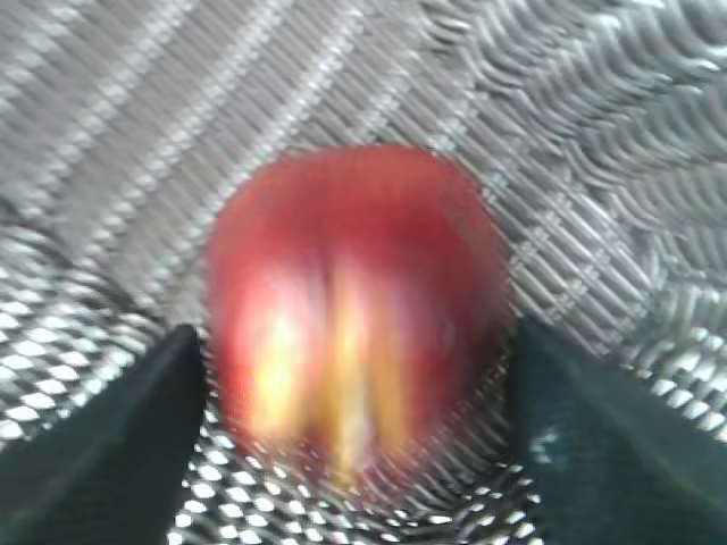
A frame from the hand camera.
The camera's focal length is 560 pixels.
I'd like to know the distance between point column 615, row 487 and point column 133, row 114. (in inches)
6.0 inches
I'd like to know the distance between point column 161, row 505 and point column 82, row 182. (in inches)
4.2 inches
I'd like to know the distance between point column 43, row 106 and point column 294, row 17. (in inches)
3.0 inches
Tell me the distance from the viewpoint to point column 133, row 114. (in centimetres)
16.3 centimetres
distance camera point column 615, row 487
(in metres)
0.076 metres
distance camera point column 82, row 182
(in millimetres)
165 millimetres
